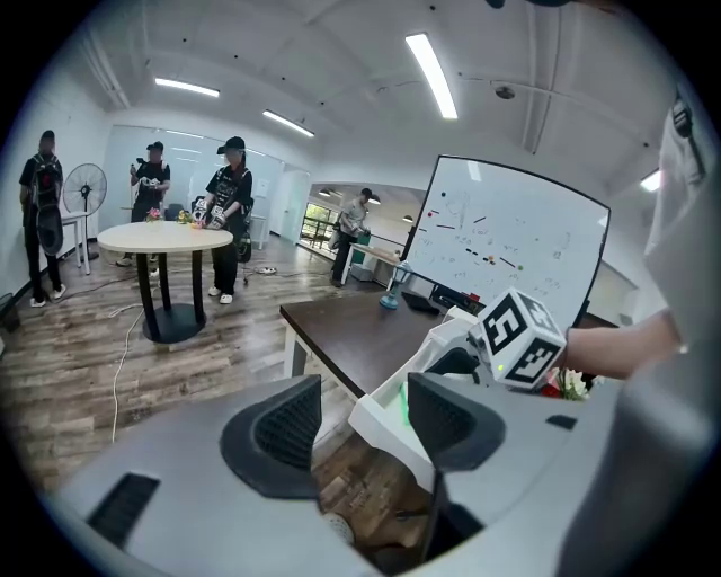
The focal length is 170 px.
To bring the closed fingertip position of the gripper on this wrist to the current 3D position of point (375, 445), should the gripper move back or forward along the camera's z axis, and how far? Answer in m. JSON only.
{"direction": "forward", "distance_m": 0.059}

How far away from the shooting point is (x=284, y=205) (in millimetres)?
5050

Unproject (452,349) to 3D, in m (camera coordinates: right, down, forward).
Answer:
(0.143, 0.101, 0.247)

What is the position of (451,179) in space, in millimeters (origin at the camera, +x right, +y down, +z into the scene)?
(603, -741, 978)

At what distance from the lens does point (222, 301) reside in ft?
4.741

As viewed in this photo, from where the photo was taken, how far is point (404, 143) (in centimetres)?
296.5

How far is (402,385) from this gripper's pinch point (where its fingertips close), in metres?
0.218

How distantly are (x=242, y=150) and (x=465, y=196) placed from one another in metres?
1.837

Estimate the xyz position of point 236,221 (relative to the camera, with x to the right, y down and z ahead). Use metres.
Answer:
(-1.197, -0.623, 1.324)

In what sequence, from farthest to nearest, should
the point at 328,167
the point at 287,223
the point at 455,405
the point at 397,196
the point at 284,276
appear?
the point at 287,223 > the point at 328,167 > the point at 397,196 > the point at 284,276 > the point at 455,405

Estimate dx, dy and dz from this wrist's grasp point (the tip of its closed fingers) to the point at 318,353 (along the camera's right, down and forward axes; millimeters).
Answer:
(-104, 87, 233)

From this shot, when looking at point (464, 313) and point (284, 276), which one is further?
point (284, 276)

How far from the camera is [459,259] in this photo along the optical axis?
1.008 meters

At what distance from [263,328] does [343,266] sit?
6.066ft

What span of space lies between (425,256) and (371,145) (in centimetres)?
397.3

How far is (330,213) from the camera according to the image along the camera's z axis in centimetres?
523.0

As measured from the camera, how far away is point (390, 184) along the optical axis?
331.4 cm

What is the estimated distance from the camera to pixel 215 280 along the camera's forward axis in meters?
1.512

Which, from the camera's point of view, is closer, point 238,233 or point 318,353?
point 318,353

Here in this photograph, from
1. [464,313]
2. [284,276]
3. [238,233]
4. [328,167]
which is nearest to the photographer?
[464,313]

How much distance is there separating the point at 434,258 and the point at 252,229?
14.418ft

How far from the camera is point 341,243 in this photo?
2915 mm

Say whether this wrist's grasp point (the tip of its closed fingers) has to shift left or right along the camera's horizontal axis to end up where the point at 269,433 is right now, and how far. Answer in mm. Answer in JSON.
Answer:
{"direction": "left", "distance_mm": 51}

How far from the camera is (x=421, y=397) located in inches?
3.66

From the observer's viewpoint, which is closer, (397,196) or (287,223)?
(397,196)

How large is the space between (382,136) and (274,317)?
4417 millimetres

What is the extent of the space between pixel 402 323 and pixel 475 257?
2.455 ft
